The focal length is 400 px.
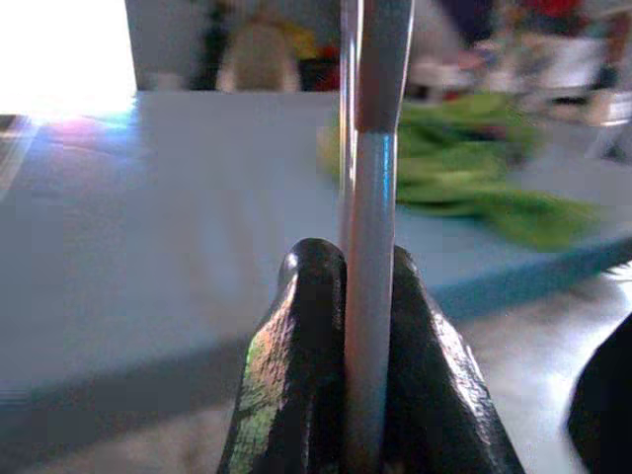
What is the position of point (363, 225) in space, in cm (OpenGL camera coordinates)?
(0.7, 0.2, -6.0)

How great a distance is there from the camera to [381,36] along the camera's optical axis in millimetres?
58

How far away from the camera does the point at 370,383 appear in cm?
5.9

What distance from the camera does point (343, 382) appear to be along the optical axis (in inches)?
2.32

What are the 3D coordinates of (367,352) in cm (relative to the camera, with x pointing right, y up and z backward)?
(0.7, -1.7, -5.9)

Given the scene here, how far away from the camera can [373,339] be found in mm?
59

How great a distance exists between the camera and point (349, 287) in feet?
0.198

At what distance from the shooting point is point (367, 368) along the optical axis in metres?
0.059

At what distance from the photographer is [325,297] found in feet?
0.218

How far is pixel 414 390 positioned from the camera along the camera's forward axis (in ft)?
0.182

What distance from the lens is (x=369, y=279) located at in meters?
0.059

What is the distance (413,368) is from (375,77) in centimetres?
4.3

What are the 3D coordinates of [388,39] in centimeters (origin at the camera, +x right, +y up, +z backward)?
(1.0, 2.9, -5.8)
